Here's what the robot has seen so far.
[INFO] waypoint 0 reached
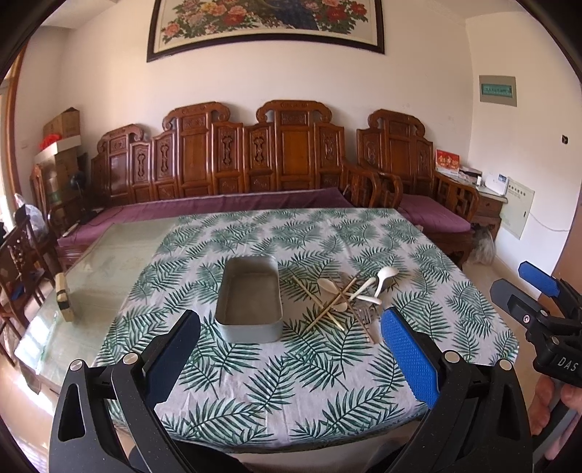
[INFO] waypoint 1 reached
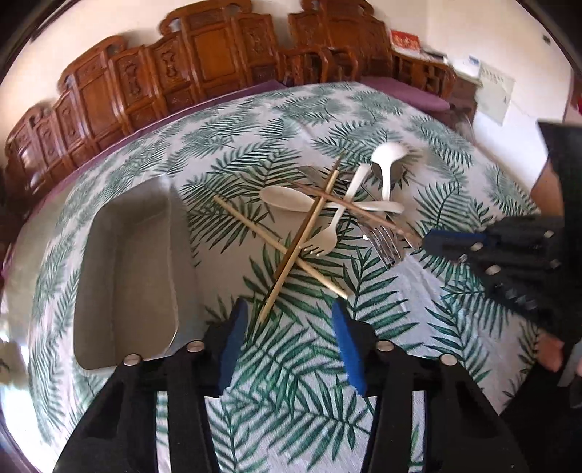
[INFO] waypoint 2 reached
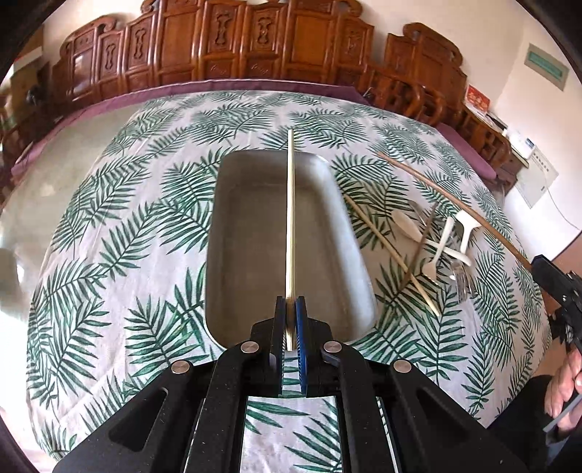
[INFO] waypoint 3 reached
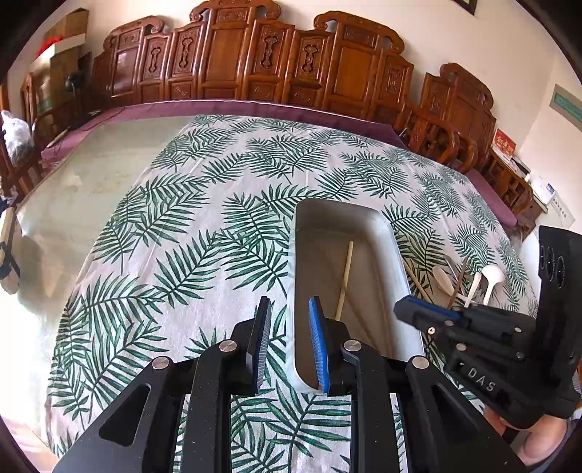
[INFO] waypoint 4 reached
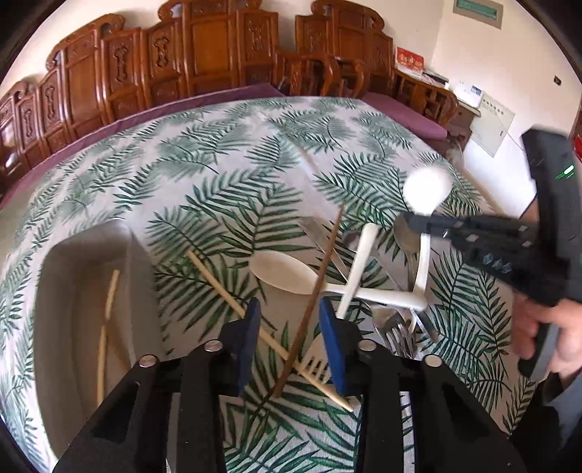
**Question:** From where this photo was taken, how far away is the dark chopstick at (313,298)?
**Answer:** The dark chopstick at (313,298) sits about 0.18m away.

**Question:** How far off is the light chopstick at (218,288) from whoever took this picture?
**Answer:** Roughly 0.18m.

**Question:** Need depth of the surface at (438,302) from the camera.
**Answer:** The surface at (438,302) sits about 0.19m away.

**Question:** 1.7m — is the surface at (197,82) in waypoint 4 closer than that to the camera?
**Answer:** yep

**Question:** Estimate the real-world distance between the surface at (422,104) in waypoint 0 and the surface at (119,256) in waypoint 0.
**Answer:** Roughly 2.18m in a straight line.

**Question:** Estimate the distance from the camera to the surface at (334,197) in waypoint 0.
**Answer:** Roughly 1.36m.

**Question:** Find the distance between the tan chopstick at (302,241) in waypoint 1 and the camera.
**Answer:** About 0.21m.

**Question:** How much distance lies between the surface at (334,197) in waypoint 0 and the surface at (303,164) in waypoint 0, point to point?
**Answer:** Looks like 0.32m.

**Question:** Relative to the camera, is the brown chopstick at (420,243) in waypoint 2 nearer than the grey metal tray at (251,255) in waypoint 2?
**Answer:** nope

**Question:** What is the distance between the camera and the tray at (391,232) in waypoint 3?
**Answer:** Estimated at 0.25m.

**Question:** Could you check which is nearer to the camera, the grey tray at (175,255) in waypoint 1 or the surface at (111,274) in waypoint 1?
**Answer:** The grey tray at (175,255) in waypoint 1 is the nearer one.

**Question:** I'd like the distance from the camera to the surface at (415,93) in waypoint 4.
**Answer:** Somewhere near 0.96m.

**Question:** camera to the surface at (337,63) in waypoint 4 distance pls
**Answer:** Maybe 0.52m.

